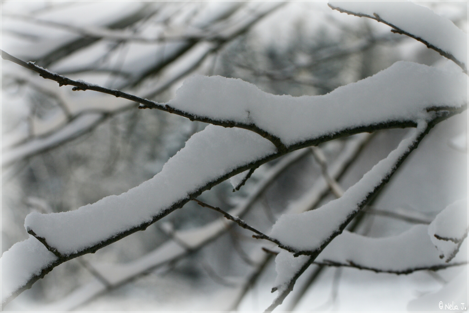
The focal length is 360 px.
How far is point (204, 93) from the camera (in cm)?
33.1
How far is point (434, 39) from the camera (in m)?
0.385
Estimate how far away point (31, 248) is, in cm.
32.8
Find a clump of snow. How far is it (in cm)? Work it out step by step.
Location: (326, 108)
Opposite edges: (167, 103), (465, 92)
Apparent size = √((465 − 167)² + (103 − 92)²) = 298 px
Actual size ≈ 31.4 cm
Distance from the camera = focal length × actual size ÷ apparent size = 360 × 31.4 ÷ 298 = 37.9 cm
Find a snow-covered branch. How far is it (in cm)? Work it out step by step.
Location: (331, 218)
Opposite edges: (267, 309), (430, 125)
Apparent size = √((430 − 267)² + (309 − 125)²) = 246 px
Actual size ≈ 26.8 cm
Distance from the camera = focal length × actual size ÷ apparent size = 360 × 26.8 ÷ 246 = 39.2 cm
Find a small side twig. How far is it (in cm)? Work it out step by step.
Location: (245, 226)
Opposite edges: (192, 199), (296, 252)
Apparent size = √((296 − 192)² + (252 − 199)²) = 117 px
Actual size ≈ 12.4 cm
Distance from the camera = focal length × actual size ÷ apparent size = 360 × 12.4 ÷ 117 = 38.2 cm
